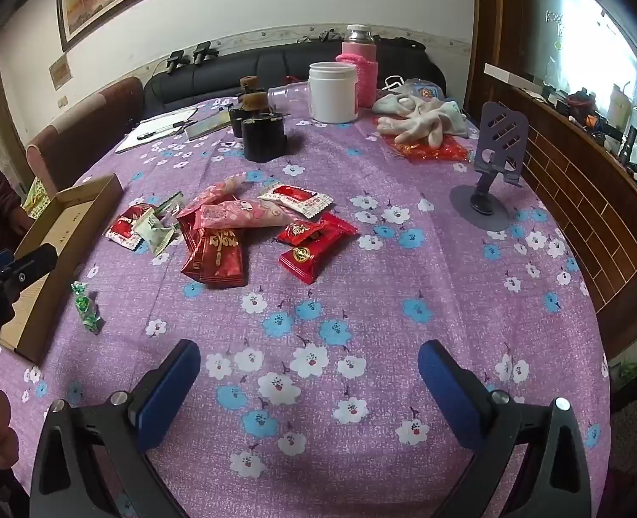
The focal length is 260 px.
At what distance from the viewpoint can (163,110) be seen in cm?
121.5

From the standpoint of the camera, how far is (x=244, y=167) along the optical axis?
31.8 centimetres

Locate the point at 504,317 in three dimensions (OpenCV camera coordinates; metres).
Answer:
(0.156, 0.047, 0.171)

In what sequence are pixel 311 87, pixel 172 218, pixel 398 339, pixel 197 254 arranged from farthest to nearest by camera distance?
pixel 311 87 → pixel 172 218 → pixel 197 254 → pixel 398 339

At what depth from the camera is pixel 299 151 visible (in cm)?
33.9

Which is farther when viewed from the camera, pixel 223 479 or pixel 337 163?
pixel 337 163

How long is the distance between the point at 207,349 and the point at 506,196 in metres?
0.376

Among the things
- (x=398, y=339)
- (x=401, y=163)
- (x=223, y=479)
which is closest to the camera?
(x=223, y=479)

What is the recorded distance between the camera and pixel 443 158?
0.313 meters

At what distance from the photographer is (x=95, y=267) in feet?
0.739

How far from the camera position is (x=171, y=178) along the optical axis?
0.324 metres

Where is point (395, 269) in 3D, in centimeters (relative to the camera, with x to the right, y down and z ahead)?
(6.4, 0.9, 21.0)

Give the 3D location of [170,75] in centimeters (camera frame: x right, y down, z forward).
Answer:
(-91.1, -116.5, 111.8)

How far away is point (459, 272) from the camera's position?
203 millimetres

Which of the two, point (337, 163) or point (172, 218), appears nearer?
point (172, 218)

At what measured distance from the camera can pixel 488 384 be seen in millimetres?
139

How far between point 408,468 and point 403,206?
0.231 m

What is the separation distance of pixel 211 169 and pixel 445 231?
0.998 feet

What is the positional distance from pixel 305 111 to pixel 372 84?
151mm

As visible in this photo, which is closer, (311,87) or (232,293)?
(232,293)

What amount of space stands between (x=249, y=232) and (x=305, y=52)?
1.401 meters

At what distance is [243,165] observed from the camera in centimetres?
32.1

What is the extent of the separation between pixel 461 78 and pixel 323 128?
1.524 m
